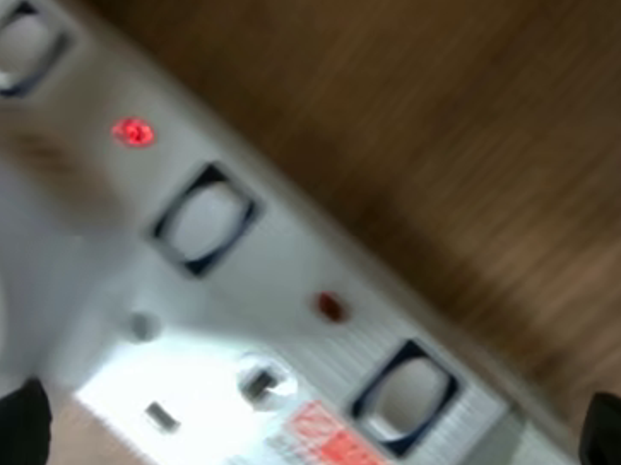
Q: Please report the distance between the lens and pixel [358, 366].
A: approximately 11.2 centimeters
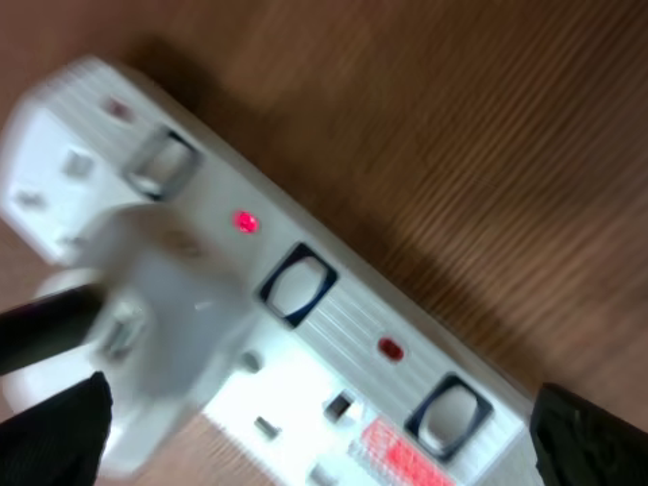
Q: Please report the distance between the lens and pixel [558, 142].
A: approximately 11.6 centimeters
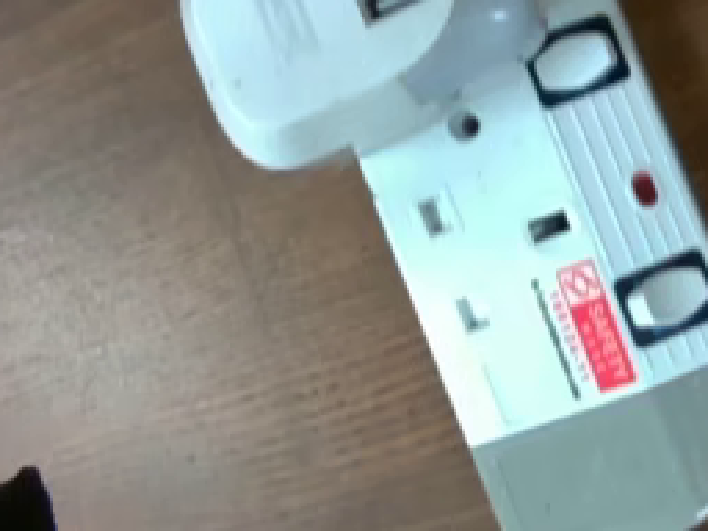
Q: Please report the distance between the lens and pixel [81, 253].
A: approximately 25.9 centimeters
